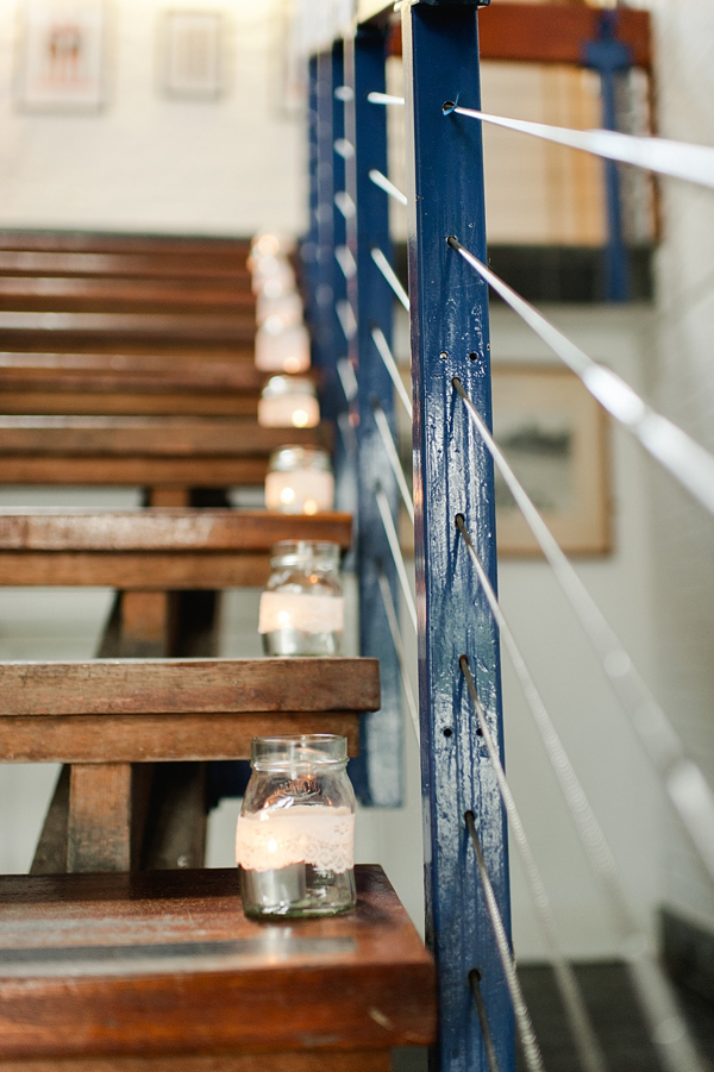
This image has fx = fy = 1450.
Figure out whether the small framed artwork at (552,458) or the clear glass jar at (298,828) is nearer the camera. The clear glass jar, I think.
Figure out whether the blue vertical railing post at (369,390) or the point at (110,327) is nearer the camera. The blue vertical railing post at (369,390), I think.
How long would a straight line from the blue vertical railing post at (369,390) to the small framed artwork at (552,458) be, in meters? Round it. About 1.87 m.
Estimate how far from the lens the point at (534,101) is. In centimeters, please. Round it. Depth: 373 cm.
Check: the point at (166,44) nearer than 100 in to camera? Nope
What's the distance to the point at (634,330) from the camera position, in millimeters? Somewhere near 3485 mm.
